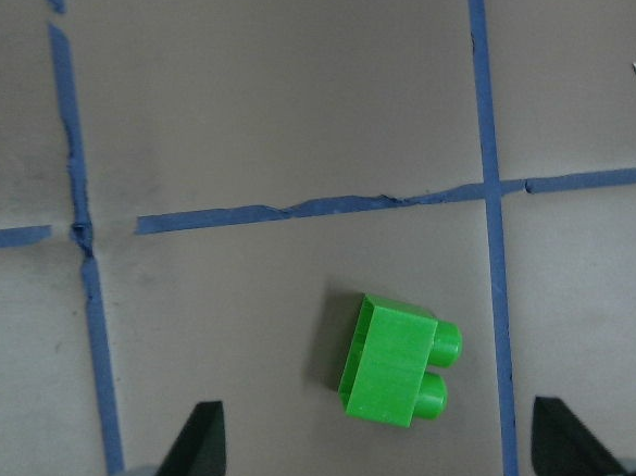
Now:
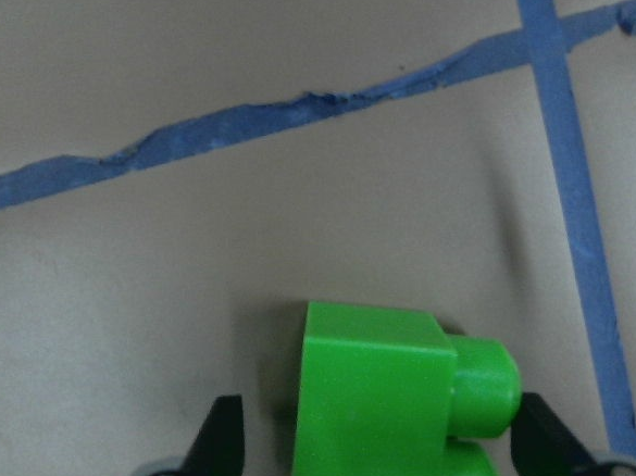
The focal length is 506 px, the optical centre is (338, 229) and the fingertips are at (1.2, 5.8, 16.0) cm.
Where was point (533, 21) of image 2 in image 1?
[488, 180]
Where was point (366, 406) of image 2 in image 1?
[395, 340]
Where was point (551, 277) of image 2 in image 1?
[481, 299]
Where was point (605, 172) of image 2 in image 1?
[511, 253]
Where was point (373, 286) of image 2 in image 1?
[397, 291]
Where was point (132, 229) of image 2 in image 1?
[287, 245]
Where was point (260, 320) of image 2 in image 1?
[340, 299]
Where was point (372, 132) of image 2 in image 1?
[409, 218]
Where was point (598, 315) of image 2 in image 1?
[500, 321]
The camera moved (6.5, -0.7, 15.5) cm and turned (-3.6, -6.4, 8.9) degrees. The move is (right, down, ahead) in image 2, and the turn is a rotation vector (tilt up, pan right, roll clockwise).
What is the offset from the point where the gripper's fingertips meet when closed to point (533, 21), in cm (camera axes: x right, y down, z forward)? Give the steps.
Match in image 1: (488, 180)
Lens distortion: small
Corrected for the turn = (488, 180) rotated by (3.6, 6.4, -8.9) degrees = (541, 117)
Disparity in y = 117 − 21 = 96 px
Pixels from centre = 117 − 229 = -112 px
Depth = (focal length × move down − pixels from centre × move ahead) ÷ disparity = (506 × (-0.7) − (-112) × 15.5) ÷ 96 = (-354.2 − (-1736)) ÷ 96 = 1381.8 ÷ 96 = 14.4 cm
Right of the camera = (x − centre x) × depth ÷ focal length = (533 − 338) × 14.4 ÷ 506 = 5.5 cm
Down from the camera = (y − centre y) × depth ÷ focal length = (21 − 229) × 14.4 ÷ 506 = -5.9 cm
Offset = (right, down, depth) − fingertips = (5.5, -5.9, 14.4) − (1.2, 5.8, 16.0) = (4.3, -11.7, -1.6) cm
If I closed now, would that point be between the fingertips? no
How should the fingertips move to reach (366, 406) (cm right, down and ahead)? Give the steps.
Match in image 1: (395, 340)
Lens distortion: small
Corrected for the turn = (395, 340) rotated by (3.6, 6.4, -8.9) degrees = (466, 295)
Disparity in y = 295 − 406 = -111 px
Pixels from centre = 295 − 229 = 66 px
Depth = (focal length × move down − pixels from centre × move ahead) ÷ disparity = (506 × (-0.7) − 66 × 15.5) ÷ (-111) = (-354.2 − 1023) ÷ (-111) = -1377.2 ÷ (-111) = 12.4 cm
Right of the camera = (x − centre x) × depth ÷ focal length = (366 − 338) × 12.4 ÷ 506 = 0.7 cm
Down from the camera = (y − centre y) × depth ÷ focal length = (406 − 229) × 12.4 ÷ 506 = 4.3 cm
Offset = (right, down, depth) − fingertips = (0.7, 4.3, 12.4) − (1.2, 5.8, 16.0) = (-0.5, -1.5, -3.6) cm
If I closed now, would that point be between the fingertips? no
